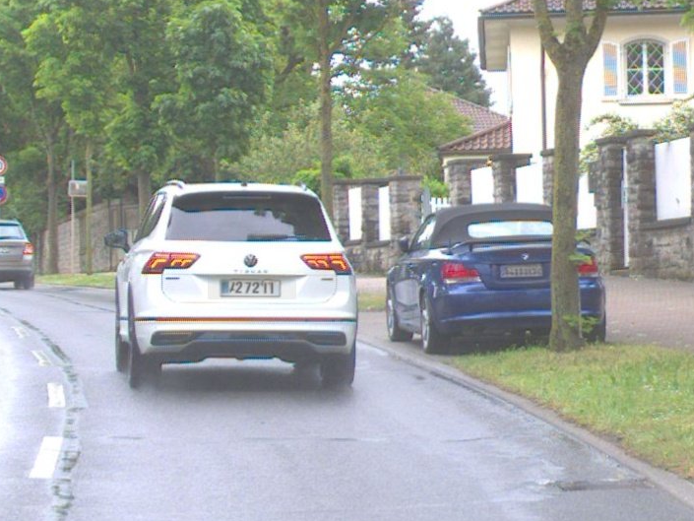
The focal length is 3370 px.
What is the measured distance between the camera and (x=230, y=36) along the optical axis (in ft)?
184

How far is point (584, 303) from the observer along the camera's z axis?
29.1 metres

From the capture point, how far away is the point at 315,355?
85.4 feet

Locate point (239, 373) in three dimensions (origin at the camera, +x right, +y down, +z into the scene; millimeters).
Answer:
(-858, 900, 27101)

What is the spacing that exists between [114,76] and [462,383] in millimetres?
52548

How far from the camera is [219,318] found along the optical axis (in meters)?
26.0

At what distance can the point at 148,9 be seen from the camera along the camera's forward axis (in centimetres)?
6474

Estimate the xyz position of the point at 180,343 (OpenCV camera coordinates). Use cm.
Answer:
(-129, 63, 2613)

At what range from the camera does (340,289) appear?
26.1 meters

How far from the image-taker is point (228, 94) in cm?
5604

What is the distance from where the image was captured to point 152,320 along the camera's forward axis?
1107 inches

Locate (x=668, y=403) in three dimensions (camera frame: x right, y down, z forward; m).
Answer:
(2.10, 0.92, 21.98)

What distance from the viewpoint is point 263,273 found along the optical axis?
26.0m

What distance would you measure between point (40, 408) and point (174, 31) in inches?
1725
